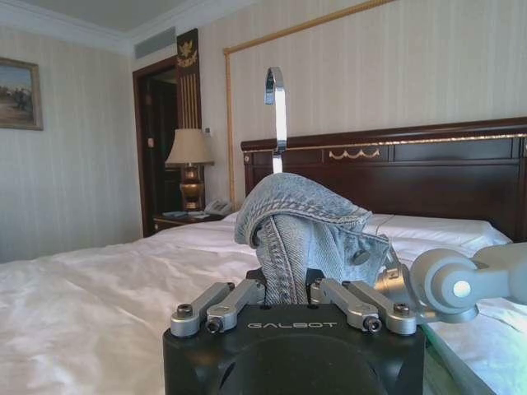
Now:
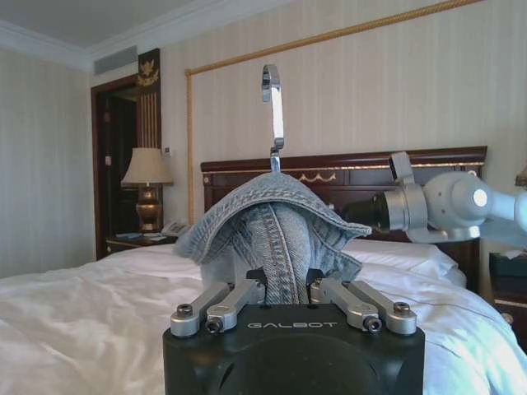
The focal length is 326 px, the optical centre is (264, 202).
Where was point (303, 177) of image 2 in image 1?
[345, 154]
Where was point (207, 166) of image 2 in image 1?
[247, 145]
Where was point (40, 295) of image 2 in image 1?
[105, 266]
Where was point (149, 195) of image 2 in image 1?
[191, 175]
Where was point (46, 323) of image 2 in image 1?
[115, 290]
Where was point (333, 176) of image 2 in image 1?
[377, 152]
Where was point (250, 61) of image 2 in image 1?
[289, 36]
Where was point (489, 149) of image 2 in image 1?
out of view
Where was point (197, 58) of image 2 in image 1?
[235, 36]
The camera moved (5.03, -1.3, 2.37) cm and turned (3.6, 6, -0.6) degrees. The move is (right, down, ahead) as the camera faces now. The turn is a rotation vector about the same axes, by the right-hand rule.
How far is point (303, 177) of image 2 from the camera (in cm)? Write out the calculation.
In image 1: (345, 154)
Lens distortion: small
Corrected for the turn = (345, 154) rotated by (-3.6, -6, 0.6) degrees = (309, 176)
Shift in x = 309 − 303 = 6 px, too small to triangulate
Depth ≈ 220.4 cm
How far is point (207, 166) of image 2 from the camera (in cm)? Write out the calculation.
In image 1: (247, 145)
Lens distortion: small
Corrected for the turn = (247, 145) rotated by (-3.6, -6, 0.6) degrees = (213, 165)
Shift in x = 213 − 207 = 6 px, too small to triangulate
Depth ≈ 263.6 cm
